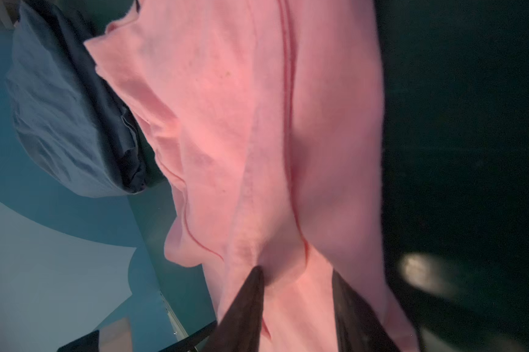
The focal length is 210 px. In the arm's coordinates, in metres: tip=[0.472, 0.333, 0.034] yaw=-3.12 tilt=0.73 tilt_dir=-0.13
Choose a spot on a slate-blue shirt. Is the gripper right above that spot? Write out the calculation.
Slate-blue shirt: at (63, 101)
Going straight down, the gripper lands at: (297, 274)
Gap right in the picture ≈ -0.329 m
Gap up in the picture ≈ 0.058 m
Picture right, in the arm's axes = (cos(yaw), sin(yaw)) = (cos(-3.12), sin(-3.12)) = (-1.000, -0.022)
Picture up, in the arm's axes = (-sin(yaw), cos(yaw)) = (0.022, -1.000)
Move = gap right * picture right + gap up * picture up = -0.329 * (-1.000, -0.022) + 0.058 * (0.022, -1.000) = (0.330, -0.051) m
Goal = tip + move = (0.472, 0.333) + (0.330, -0.051) = (0.802, 0.282) m
Length of the move = sqrt(0.330^2 + (-0.051)^2) = 0.334 m
Lined up (within 0.02 m)? 0.334 >= 0.02, so no
